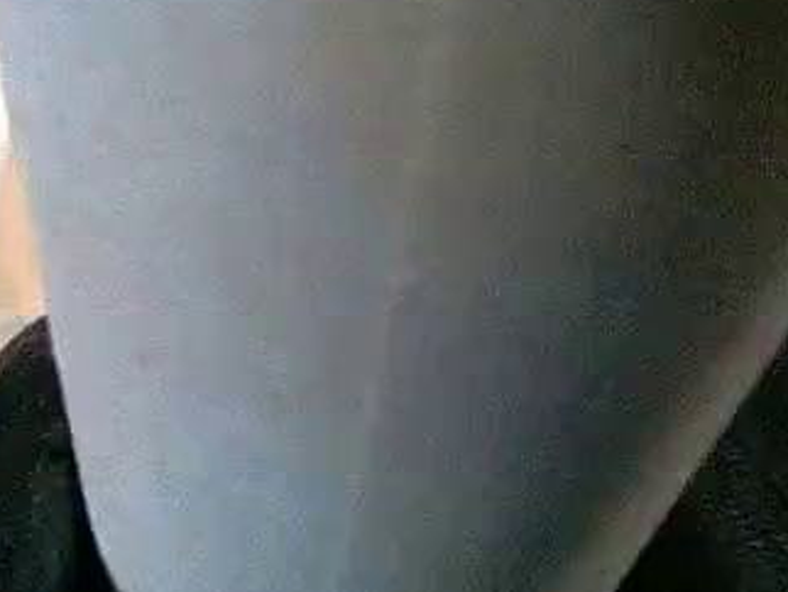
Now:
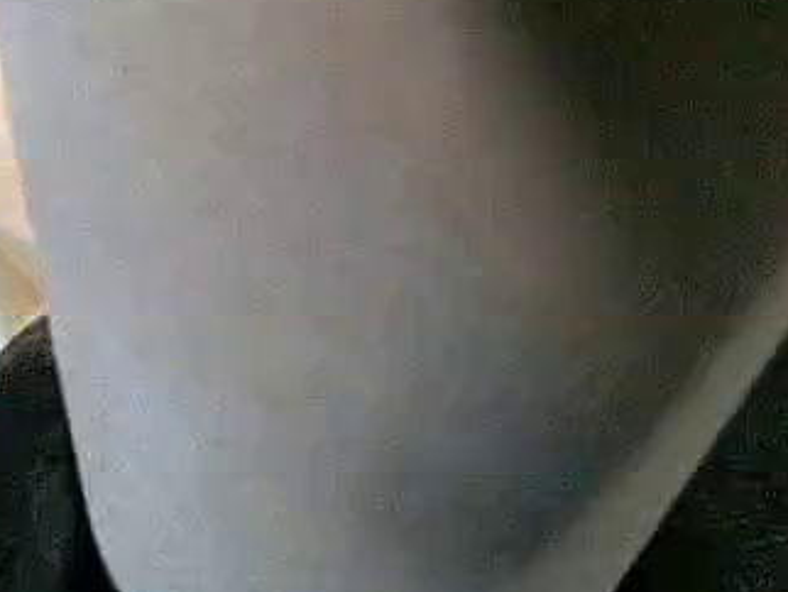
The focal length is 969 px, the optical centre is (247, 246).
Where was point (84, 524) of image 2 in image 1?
on the gripper
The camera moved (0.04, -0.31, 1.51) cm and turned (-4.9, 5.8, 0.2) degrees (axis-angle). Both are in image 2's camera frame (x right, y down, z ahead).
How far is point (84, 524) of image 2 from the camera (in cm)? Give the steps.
Match in image 1: it moves with the camera, so can't triangulate
Depth by eye: about 7.7 cm
